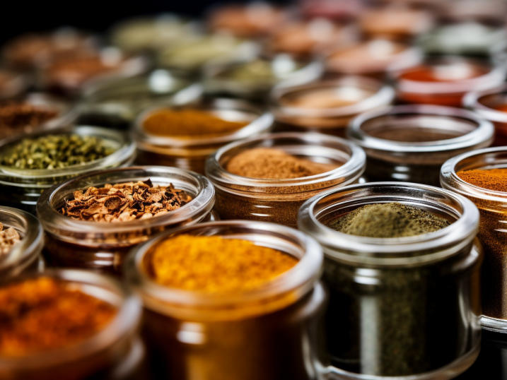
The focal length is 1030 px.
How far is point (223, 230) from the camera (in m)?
0.33
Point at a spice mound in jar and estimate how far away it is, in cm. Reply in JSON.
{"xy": [216, 263], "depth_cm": 30.3}
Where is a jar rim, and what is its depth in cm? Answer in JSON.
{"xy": [264, 292], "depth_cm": 28.3}
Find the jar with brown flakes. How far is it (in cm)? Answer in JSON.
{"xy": [119, 212], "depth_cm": 33.8}
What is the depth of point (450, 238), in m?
0.31
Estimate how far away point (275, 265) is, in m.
0.31
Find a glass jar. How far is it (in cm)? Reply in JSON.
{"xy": [398, 287], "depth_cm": 30.7}
